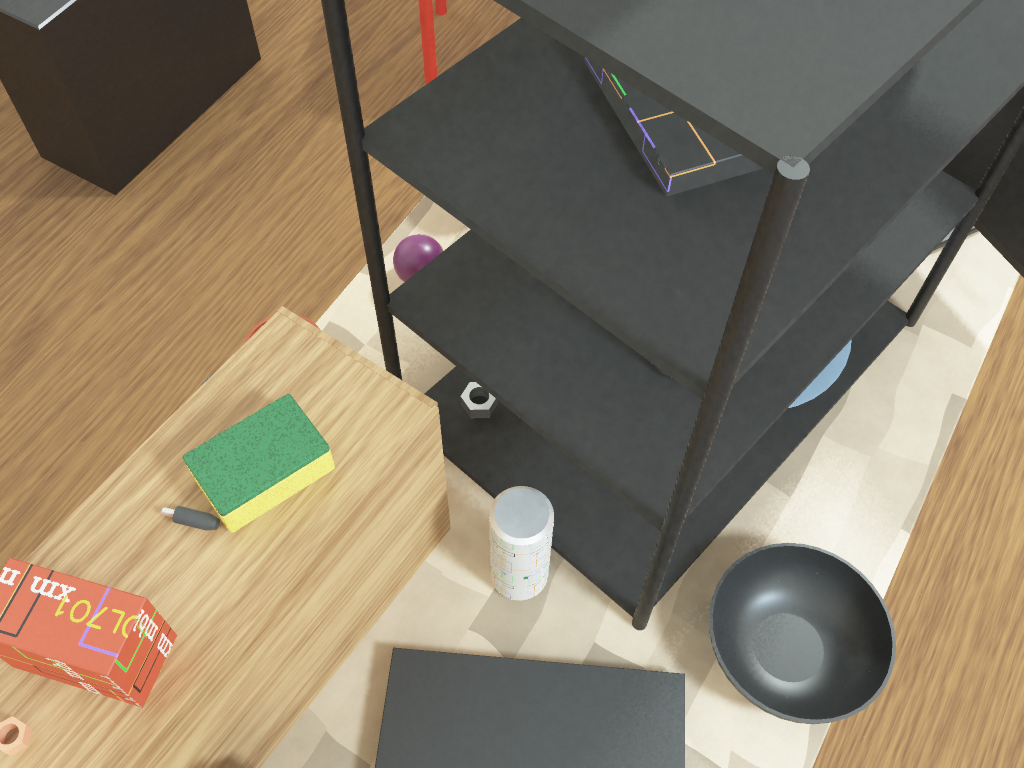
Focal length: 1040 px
In terms of distance to the camera, between the nut @ [477, 408] and the box @ [81, 632] the larger belongs to the nut.
In terms of distance to the camera, between the plug @ [192, 518] and pixel [273, 224] the larger belongs to pixel [273, 224].
In terms of distance to the camera, between pixel [878, 319] and the bowl @ [802, 633] the larger belongs to pixel [878, 319].
In terms of distance to the camera, between pixel [424, 159] and pixel [1001, 353] the larger belongs to pixel [1001, 353].
In terms of distance to the camera, between pixel [239, 762] and pixel [745, 519] the larger belongs to pixel [745, 519].
Looking through the camera, pixel [186, 763] is about 727 mm away.
The direct distance between the nut @ [477, 408] and pixel [273, 224] works out to 1307 mm.
Straight-line distance, the bowl @ [802, 633] to pixel [239, 762]: 493 mm.
